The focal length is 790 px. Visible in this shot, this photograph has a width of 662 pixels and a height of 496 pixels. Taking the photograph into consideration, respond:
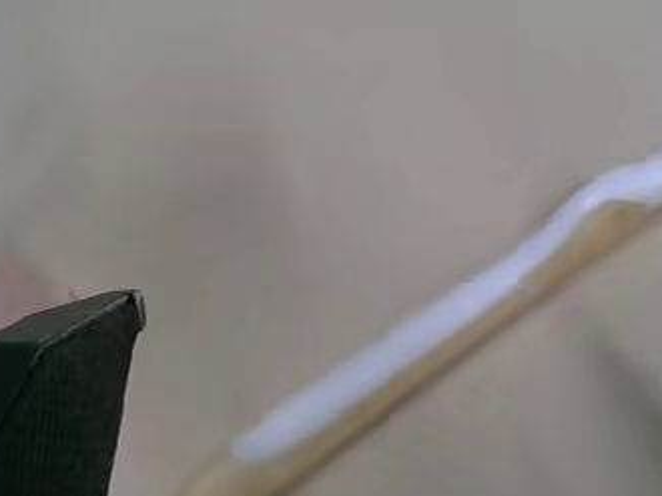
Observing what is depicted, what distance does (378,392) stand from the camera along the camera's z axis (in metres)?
0.169

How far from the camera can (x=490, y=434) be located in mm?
161

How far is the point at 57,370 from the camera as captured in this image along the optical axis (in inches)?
3.03

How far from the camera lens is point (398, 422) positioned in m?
0.170

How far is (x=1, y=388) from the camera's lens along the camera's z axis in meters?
0.070

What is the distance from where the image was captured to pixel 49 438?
75 mm

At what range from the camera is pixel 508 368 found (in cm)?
16.6

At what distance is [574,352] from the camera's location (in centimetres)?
16.0
